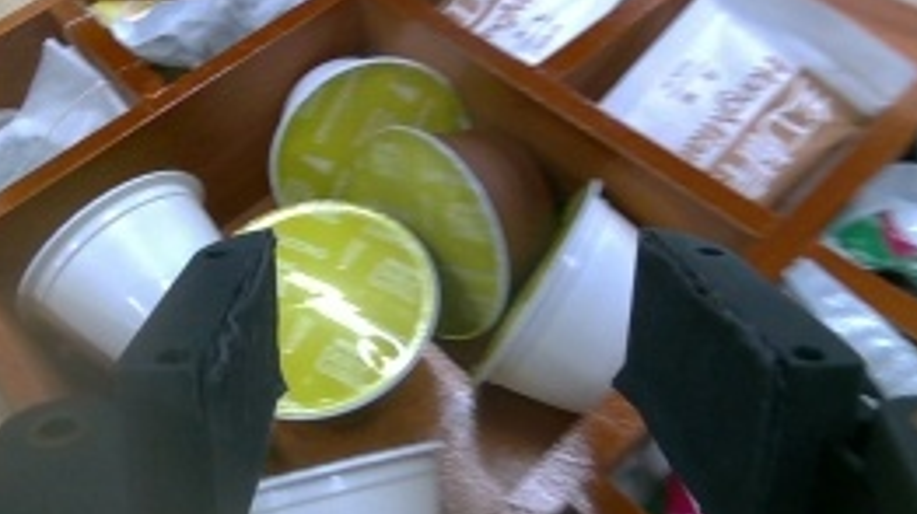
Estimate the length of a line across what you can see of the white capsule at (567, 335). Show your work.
Physical span ≈ 4.1 cm
Edge pixels: (531, 398), (632, 225)
Apparent span = √((632 - 531)² + (398 - 225)²) = 200 px
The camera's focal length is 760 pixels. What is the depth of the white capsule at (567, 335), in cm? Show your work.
Distance from the camera = focal length × physical span / apparent span = 760 × 4.1 / 200 = 15.6 cm
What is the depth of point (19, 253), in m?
0.179
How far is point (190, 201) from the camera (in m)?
0.183
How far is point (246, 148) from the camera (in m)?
0.211
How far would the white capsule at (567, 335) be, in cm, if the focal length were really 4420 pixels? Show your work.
Distance from the camera = focal length × physical span / apparent span = 4420 × 4.1 / 200 = 90.6 cm
